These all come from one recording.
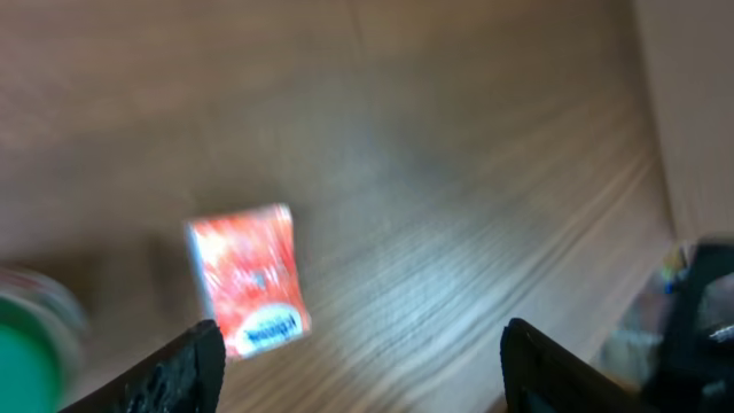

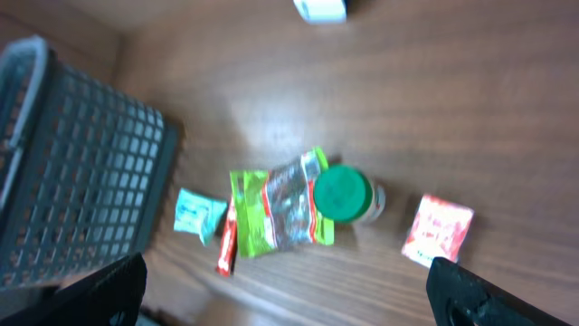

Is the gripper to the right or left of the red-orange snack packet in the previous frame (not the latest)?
right

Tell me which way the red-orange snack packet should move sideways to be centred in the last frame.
left

